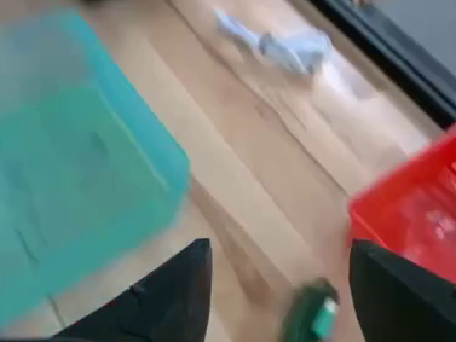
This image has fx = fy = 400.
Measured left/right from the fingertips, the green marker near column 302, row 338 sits 2.4 centimeters to the right.
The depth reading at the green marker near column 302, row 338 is 26.3 centimeters.
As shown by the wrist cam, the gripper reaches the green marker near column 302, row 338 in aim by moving down.
